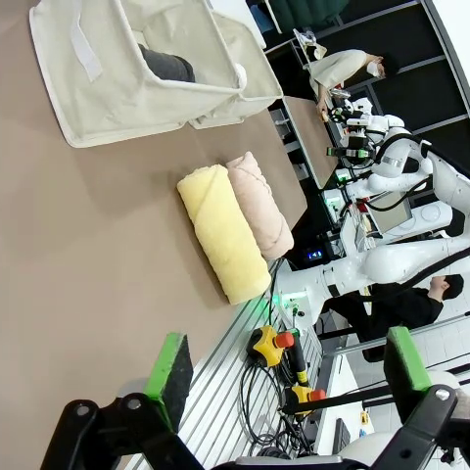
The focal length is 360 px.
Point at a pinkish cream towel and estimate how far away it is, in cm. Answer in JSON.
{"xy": [261, 205], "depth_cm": 67.5}
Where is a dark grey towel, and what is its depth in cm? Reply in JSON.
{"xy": [167, 67], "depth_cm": 45.3}
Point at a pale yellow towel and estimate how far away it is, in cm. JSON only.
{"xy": [223, 230], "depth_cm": 51.9}
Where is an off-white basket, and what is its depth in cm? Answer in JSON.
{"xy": [99, 98], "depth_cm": 32.3}
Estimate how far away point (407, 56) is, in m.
3.78
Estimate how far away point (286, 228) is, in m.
0.72
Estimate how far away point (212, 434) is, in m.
0.61
